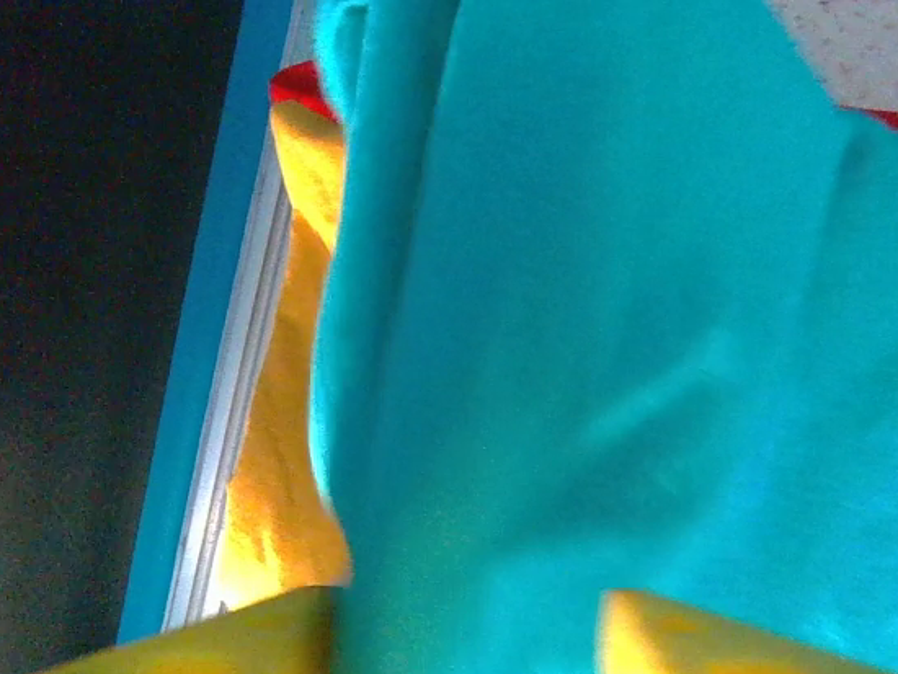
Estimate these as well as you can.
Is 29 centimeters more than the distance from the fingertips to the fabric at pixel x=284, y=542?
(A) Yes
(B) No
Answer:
A
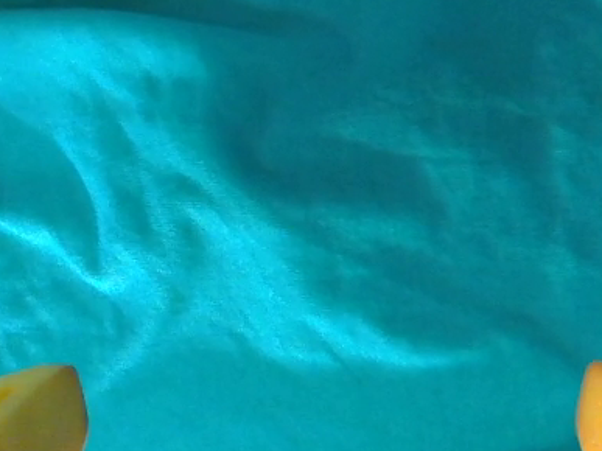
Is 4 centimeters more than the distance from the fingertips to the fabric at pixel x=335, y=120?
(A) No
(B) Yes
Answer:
A
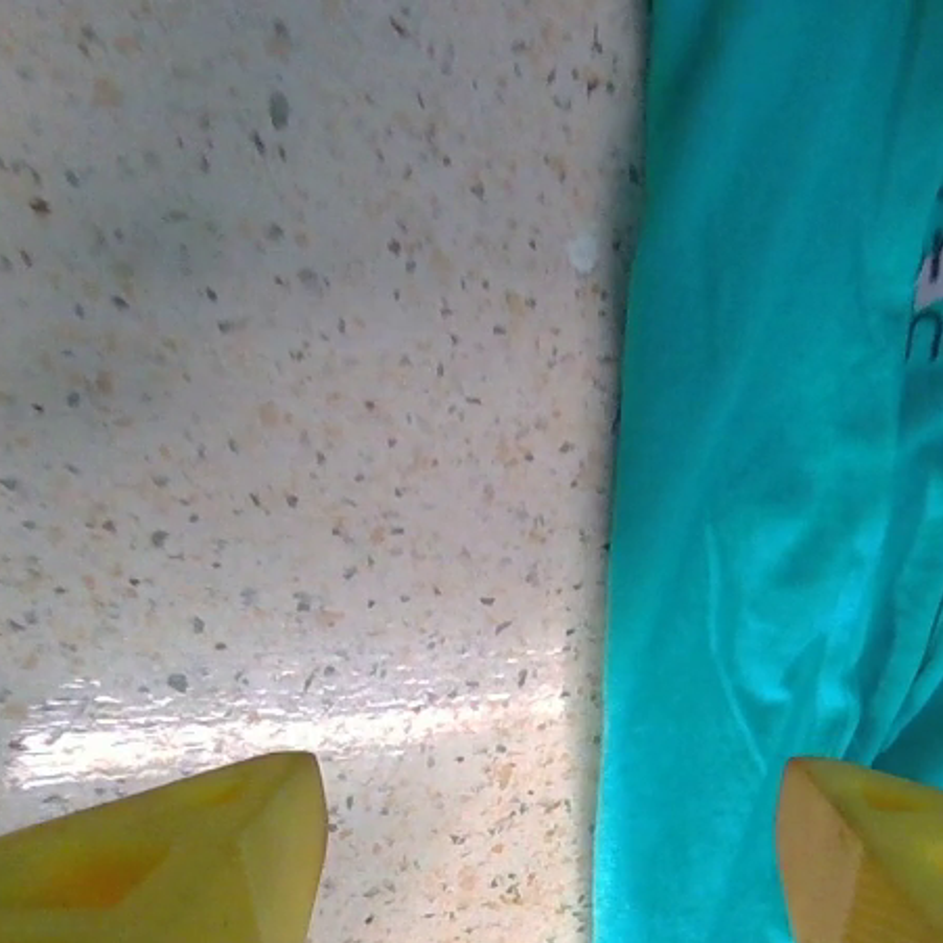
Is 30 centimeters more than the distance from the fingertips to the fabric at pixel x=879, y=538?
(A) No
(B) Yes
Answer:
B
